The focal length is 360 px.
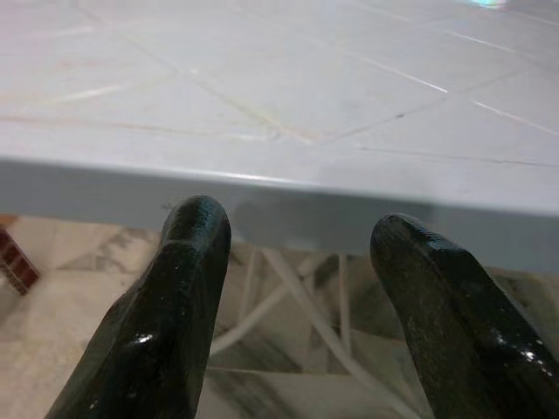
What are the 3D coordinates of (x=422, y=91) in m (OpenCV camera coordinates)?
(0.091, -0.075, 0.227)

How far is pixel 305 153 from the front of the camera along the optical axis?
0.170m

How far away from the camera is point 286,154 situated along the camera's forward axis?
0.169 meters

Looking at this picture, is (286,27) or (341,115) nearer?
(341,115)

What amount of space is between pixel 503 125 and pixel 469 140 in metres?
0.032

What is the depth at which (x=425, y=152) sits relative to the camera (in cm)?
17.6

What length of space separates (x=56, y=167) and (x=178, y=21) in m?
0.200

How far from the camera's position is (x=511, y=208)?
0.489 ft

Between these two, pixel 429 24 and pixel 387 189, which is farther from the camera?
pixel 429 24

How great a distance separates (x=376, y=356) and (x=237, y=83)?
81.4 cm

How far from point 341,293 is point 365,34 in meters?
0.746

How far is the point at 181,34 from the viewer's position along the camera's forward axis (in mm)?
279

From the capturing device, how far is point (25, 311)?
0.899m

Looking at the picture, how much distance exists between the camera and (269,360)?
0.848 m

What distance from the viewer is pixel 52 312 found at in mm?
898

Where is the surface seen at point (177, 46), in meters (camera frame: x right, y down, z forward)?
(-0.076, -0.119, 0.261)

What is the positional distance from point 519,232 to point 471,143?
0.176ft

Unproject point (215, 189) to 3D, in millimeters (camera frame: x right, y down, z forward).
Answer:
(-29, -8, 158)

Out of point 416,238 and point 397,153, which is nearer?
point 416,238

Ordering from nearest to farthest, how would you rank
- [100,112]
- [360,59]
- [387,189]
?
[387,189] < [100,112] < [360,59]

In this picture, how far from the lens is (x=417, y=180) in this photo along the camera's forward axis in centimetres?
15.9

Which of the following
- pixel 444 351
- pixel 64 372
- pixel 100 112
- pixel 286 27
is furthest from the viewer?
pixel 64 372

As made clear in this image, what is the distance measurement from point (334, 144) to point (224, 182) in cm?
5.9
